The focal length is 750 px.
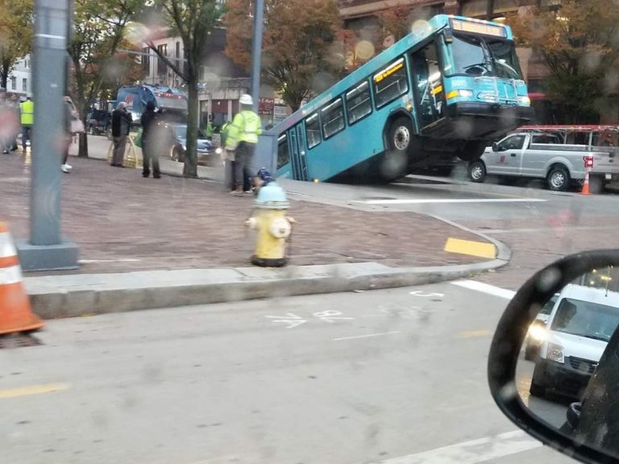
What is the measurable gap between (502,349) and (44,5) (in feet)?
21.7

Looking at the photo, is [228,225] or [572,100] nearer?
[228,225]

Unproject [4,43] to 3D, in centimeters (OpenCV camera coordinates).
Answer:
(-1259, -777, 3081)

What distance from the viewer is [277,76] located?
120 feet

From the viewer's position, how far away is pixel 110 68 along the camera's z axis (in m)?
28.5

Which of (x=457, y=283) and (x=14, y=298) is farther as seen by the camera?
(x=457, y=283)

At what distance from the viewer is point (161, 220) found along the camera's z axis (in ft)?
36.9

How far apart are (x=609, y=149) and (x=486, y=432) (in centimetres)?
2003

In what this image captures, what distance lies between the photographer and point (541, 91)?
3259 centimetres

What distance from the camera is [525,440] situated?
4363 mm

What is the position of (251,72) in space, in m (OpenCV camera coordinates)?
(-1.21, -3.37, 15.70)

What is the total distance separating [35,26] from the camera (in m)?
7.34

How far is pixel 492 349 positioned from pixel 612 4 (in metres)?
27.1

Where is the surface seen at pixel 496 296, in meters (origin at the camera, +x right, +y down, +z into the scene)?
(2.08, 0.72, 8.30)

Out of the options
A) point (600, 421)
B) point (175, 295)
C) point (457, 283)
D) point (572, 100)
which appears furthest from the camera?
point (572, 100)

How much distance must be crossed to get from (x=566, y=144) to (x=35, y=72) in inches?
766

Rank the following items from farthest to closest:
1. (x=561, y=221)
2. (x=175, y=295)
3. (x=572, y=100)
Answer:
(x=572, y=100), (x=561, y=221), (x=175, y=295)

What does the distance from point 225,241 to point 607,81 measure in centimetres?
2204

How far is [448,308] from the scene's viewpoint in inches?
303

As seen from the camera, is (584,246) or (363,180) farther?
(363,180)

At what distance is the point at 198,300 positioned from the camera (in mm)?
7363

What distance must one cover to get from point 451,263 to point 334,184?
10977 mm

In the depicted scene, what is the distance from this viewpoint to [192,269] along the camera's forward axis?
26.3ft
